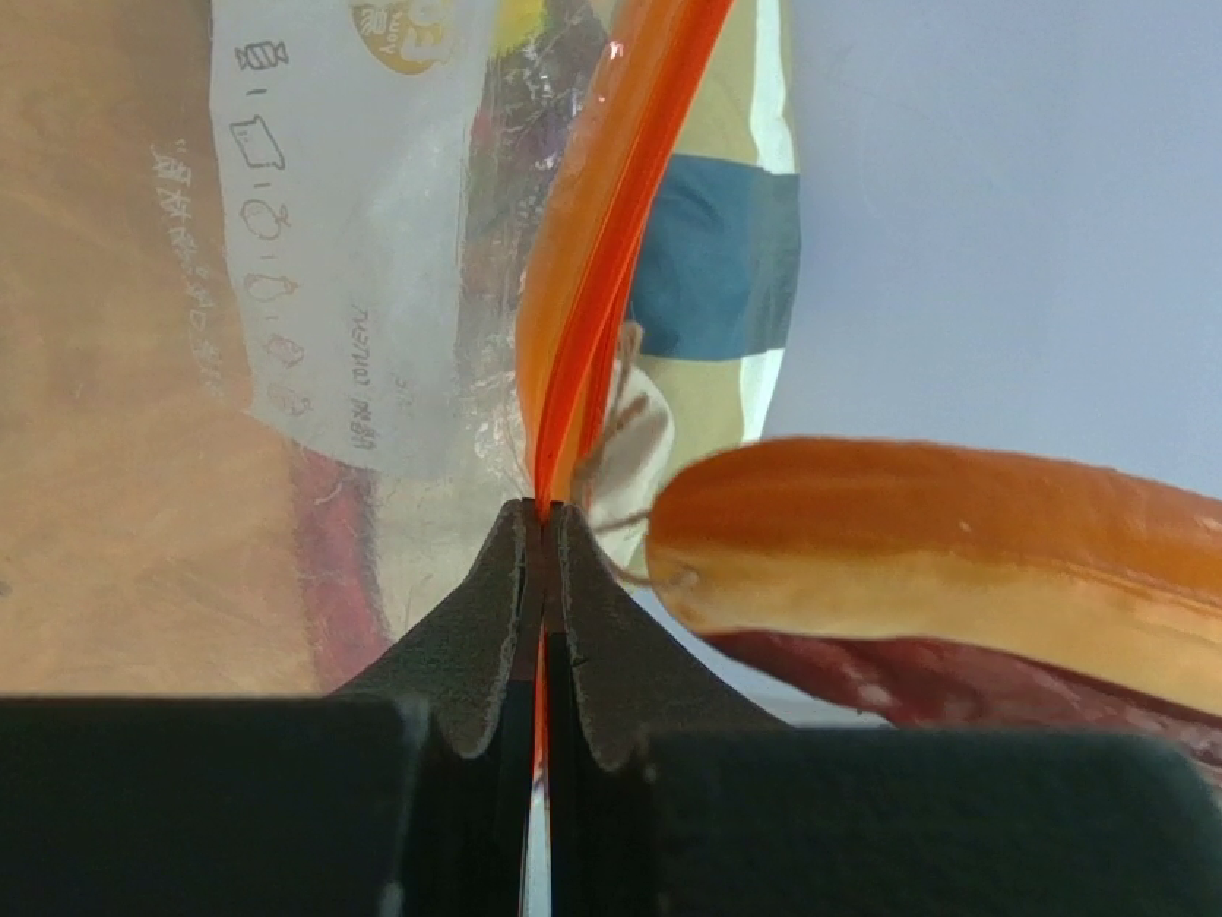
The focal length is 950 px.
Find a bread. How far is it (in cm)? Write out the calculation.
Location: (1051, 560)
Edges: (1058, 666), (1100, 468)
Apparent size = sqrt((1100 - 1058)^2 + (666 - 468)^2) = 202 px
True size: about 3.5 cm
Distance from the camera = focal length * true size / apparent size = 950 * 3.5 / 202 = 16.5 cm
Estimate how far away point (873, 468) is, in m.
0.164
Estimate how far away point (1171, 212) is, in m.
0.816
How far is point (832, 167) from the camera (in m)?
0.917
